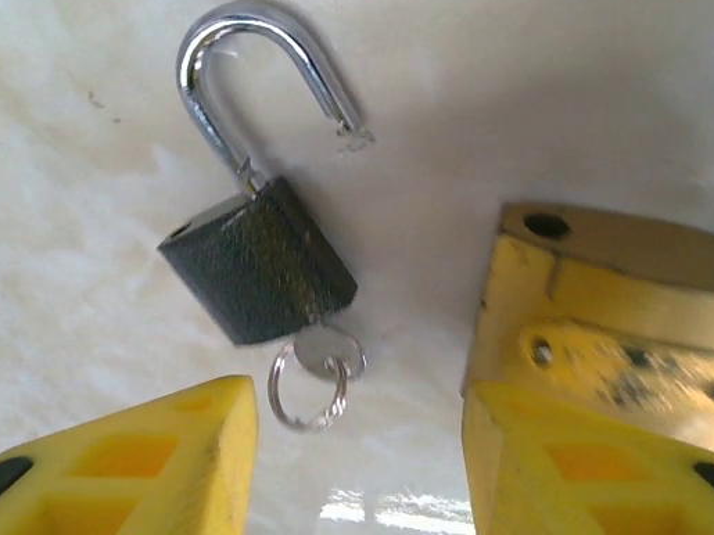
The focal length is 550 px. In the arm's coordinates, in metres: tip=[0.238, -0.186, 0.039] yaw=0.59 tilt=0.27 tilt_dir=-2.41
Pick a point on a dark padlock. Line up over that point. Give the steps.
Dark padlock: pixel (258, 262)
Spot straight below the gripper: (392, 313)
Gap right in the picture: about -0.024 m
Gap up in the picture: about 0.016 m
Picture right, in the arm's axes = (cos(yaw), sin(yaw)) = (cos(0.59), sin(0.59)) = (0.831, 0.556)
Picture up, in the arm's axes = (-sin(yaw), cos(yaw)) = (-0.556, 0.831)
Move = gap right * picture right + gap up * picture up = -0.024 * (0.831, 0.556) + 0.016 * (-0.556, 0.831) = (-0.029, 0.000) m
New position = tip + move = (0.238, -0.186) + (-0.029, 0.000) = (0.209, -0.186) m
Length of the move = sqrt((-0.029)^2 + 0.000^2) = 0.029 m
Lined up before the move (within 0.02 m)? 0.029 >= 0.02, so no
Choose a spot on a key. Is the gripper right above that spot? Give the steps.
Key: pixel (323, 349)
Spot straight below the gripper: (392, 313)
Gap right in the picture: about -0.016 m
Gap up in the picture: about -0.015 m
Picture right, in the arm's axes = (cos(yaw), sin(yaw)) = (cos(0.59), sin(0.59)) = (0.831, 0.556)
Picture up, in the arm's axes = (-sin(yaw), cos(yaw)) = (-0.556, 0.831)
Move = gap right * picture right + gap up * picture up = -0.016 * (0.831, 0.556) + (-0.015) * (-0.556, 0.831) = (-0.005, -0.021) m
New position = tip + move = (0.238, -0.186) + (-0.005, -0.021) = (0.233, -0.207) m
Length of the move = sqrt((-0.005)^2 + (-0.021)^2) = 0.022 m
Lined up (within 0.02 m)? 0.022 >= 0.02, so no
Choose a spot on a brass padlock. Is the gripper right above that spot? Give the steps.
Brass padlock: pixel (614, 313)
Spot straight below the gripper: (392, 313)
Gap right in the picture: about 0.037 m
Gap up in the picture: about 0.023 m
Picture right, in the arm's axes = (cos(yaw), sin(yaw)) = (cos(0.59), sin(0.59)) = (0.831, 0.556)
Picture up, in the arm's axes = (-sin(yaw), cos(yaw)) = (-0.556, 0.831)
Move = gap right * picture right + gap up * picture up = 0.037 * (0.831, 0.556) + 0.023 * (-0.556, 0.831) = (0.018, 0.040) m
New position = tip + move = (0.238, -0.186) + (0.018, 0.040) = (0.256, -0.146) m
Length of the move = sqrt(0.018^2 + 0.040^2) = 0.044 m
Lined up (within 0.02 m)? 0.044 >= 0.02, so no
